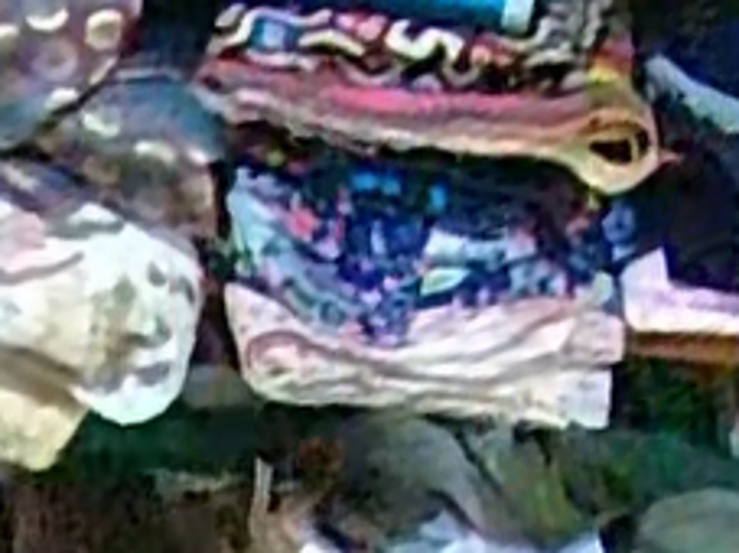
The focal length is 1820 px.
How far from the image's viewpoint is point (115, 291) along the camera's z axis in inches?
30.49

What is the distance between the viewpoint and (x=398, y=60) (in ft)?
2.558

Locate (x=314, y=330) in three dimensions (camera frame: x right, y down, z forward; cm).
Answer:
(-2.5, 2.4, 81.1)

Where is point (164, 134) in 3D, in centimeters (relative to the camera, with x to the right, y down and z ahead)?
(-8.6, -6.0, 76.4)

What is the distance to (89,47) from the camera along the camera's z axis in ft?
2.470

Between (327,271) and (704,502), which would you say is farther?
(704,502)

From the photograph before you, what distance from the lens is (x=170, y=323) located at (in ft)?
2.541

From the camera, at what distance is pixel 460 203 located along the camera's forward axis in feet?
2.648

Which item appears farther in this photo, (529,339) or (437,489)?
(437,489)

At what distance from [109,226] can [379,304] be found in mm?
128

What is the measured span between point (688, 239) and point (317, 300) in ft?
0.554

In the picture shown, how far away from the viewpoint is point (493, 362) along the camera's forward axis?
0.812 metres

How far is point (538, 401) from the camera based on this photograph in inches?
32.84

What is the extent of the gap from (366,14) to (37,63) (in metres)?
0.140

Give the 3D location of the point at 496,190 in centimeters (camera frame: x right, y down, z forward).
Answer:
(5.6, -3.8, 80.4)

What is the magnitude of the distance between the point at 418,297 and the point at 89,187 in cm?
15.9

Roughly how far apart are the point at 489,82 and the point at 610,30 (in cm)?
10.7

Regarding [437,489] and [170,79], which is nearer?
[170,79]

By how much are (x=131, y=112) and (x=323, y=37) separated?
88 mm

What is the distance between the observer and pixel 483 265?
82.4cm

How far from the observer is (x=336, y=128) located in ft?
2.566
